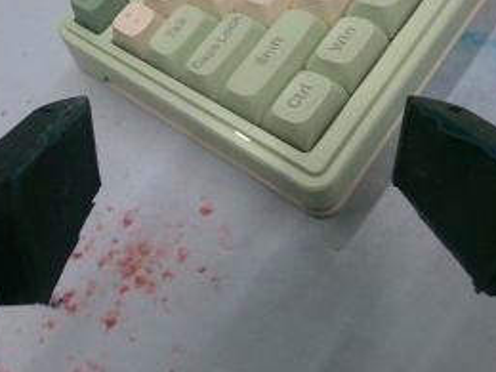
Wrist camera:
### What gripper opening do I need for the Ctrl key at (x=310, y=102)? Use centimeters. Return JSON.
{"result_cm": 1.7}

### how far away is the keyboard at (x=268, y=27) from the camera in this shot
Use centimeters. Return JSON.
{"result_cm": 14.5}

